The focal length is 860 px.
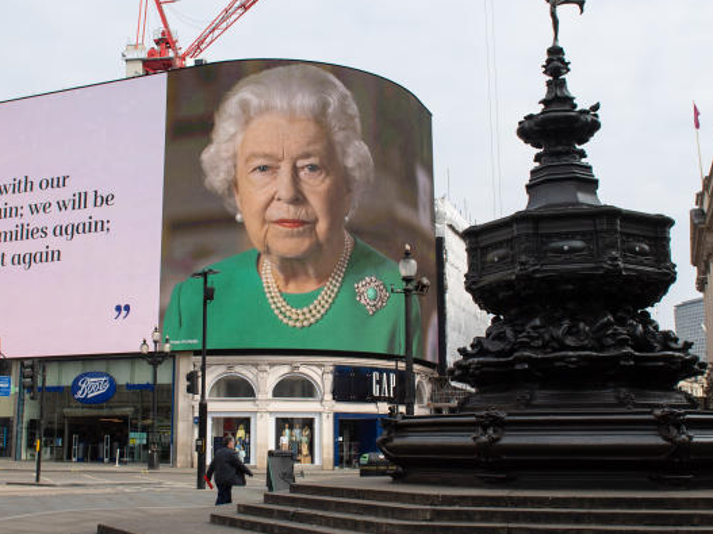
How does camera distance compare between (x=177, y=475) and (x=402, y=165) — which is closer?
(x=177, y=475)

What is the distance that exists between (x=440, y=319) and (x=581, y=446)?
198 ft

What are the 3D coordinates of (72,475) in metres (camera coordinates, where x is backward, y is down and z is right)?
(-34.49, 8.58, -11.70)

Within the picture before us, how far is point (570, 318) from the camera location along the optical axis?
33.6 feet

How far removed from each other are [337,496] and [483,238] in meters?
3.81

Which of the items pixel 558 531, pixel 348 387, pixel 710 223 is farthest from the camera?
pixel 710 223

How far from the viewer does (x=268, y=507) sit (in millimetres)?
9817

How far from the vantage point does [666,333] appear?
1036 centimetres

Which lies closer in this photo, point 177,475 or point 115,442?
point 177,475

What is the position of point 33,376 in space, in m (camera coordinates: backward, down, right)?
(-26.85, 3.52, -10.39)

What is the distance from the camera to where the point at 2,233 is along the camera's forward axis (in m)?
52.6

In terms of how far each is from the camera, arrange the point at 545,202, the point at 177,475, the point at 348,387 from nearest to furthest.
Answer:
the point at 545,202, the point at 177,475, the point at 348,387

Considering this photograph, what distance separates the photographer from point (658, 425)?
335 inches

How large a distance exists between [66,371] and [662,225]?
4618cm

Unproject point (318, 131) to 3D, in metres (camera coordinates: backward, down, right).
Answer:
(-48.42, -7.65, -2.18)

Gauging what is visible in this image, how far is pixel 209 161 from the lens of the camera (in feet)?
159

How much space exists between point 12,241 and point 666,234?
48477 mm

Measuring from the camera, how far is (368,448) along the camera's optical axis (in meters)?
48.6

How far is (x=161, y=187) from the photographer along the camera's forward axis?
4858 centimetres

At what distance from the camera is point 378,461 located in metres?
25.2

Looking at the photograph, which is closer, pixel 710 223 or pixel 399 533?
pixel 399 533

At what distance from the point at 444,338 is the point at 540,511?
203 ft

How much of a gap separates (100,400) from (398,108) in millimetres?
25008
